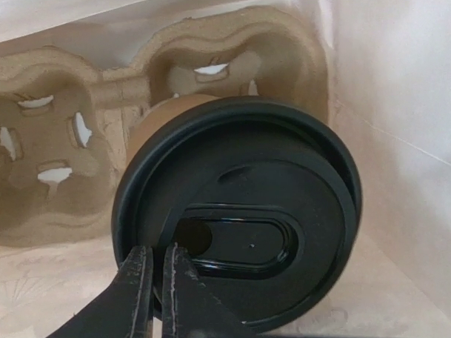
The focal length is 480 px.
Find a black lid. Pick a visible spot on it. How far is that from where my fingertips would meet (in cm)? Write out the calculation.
Where the fingertips would meet: at (154, 255), depth ≈ 14.9 cm
Black lid: at (239, 184), depth ≈ 14.6 cm
Ahead = object depth - fingertip depth = 14.6 - 14.9 = -0.3 cm
Right of the fingertips ≈ 2.6 cm
Down from the fingertips ≈ -2.2 cm
Total distance = sqrt(ahead^2 + right^2 + down^2) = sqrt((-0.3)^2 + 2.6^2 + (-2.2)^2) = 3.4 cm
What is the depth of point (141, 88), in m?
0.270
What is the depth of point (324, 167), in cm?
14.5
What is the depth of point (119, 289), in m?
0.104
